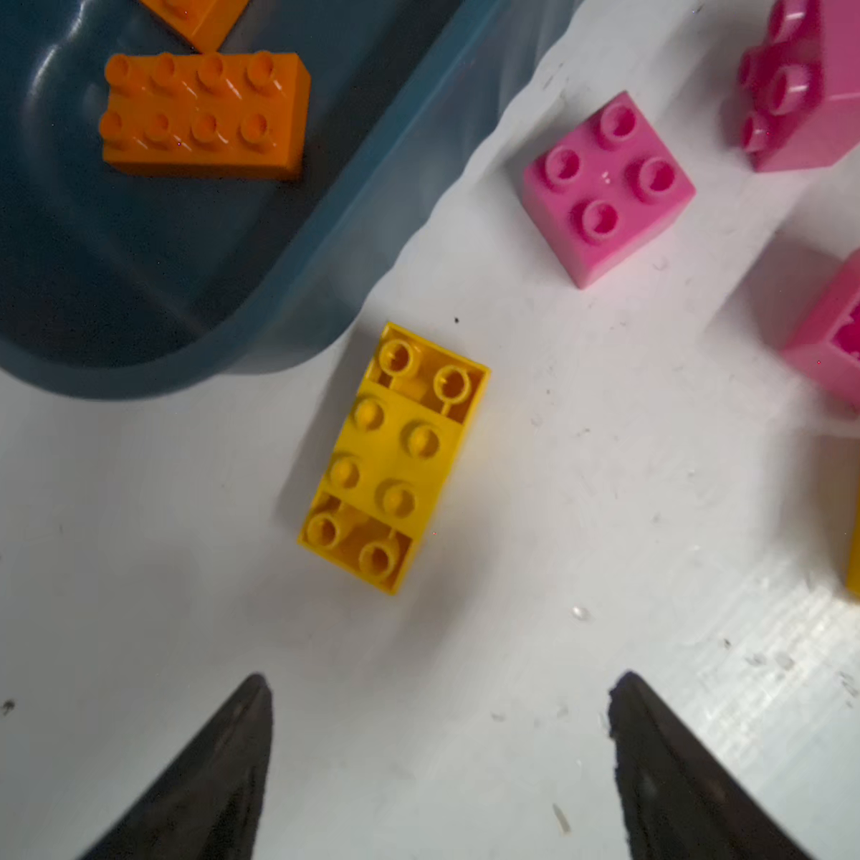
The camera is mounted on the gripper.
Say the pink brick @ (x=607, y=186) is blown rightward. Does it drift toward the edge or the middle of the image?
The edge.
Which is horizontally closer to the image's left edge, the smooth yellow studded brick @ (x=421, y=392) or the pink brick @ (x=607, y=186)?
The smooth yellow studded brick.
